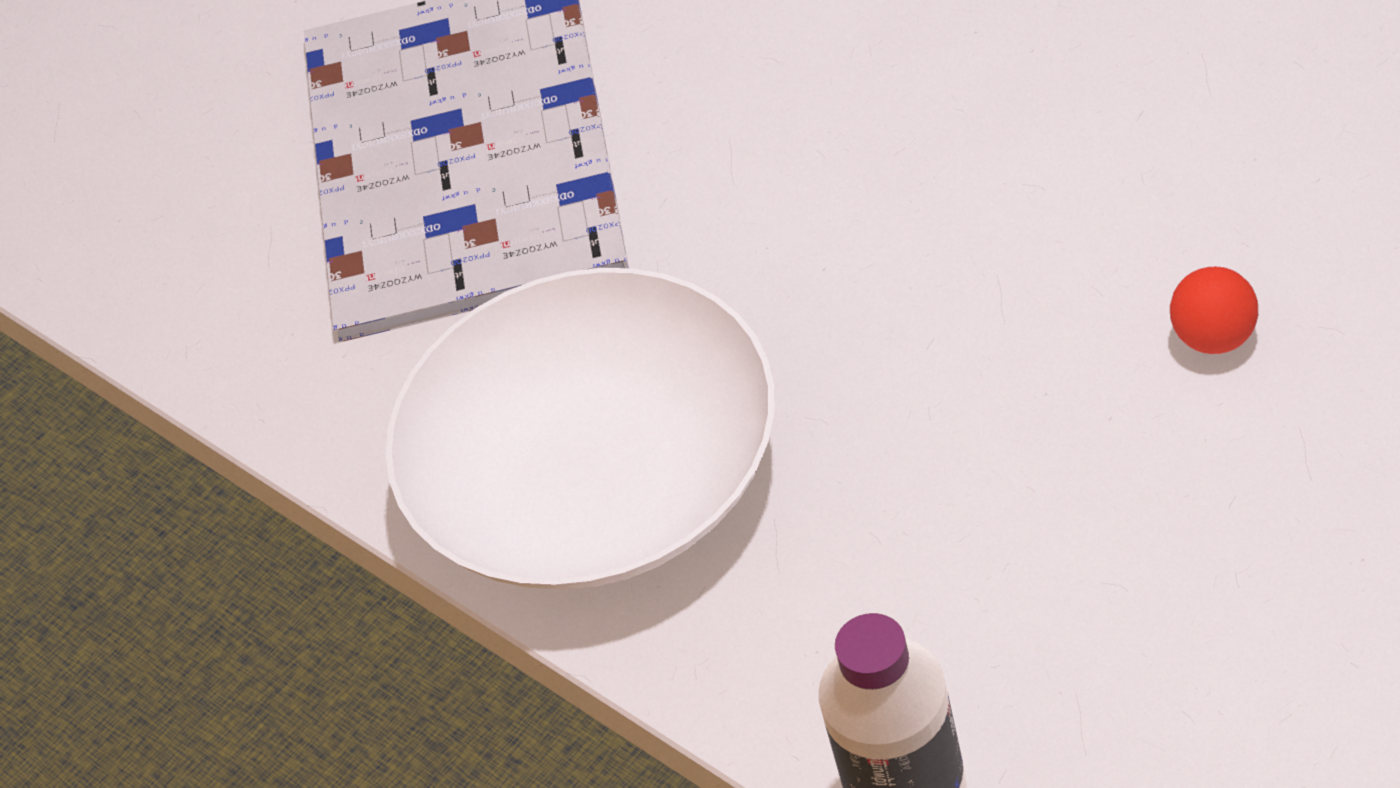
Operator: Work out which of the bottle at (888, 710) and the surface at (411, 265) is closer to the camera.
Robot: bottle at (888, 710)
Operator: Work out which of the surface at (595, 752) and the bowl at (581, 428) is closer to the camera.
Robot: bowl at (581, 428)
Operator: Work out which of the surface at (55, 397) and the ball at (1214, 310) is closer to the camera.
Robot: ball at (1214, 310)
Operator: If you stretched a string from the book at (456, 157) straight to the ball at (1214, 310), how long would it be? I need it in meters. A rough figure will do. Digits only.
Robot: 0.4
Operator: What's the depth of the book at (456, 157) in this frame? I need it in meters. A rough figure will do. Digits only.
Robot: 1.6
Operator: Depth to the surface at (348, 195), please. I need it in meters. A rough figure will do. Digits only.
Robot: 1.6
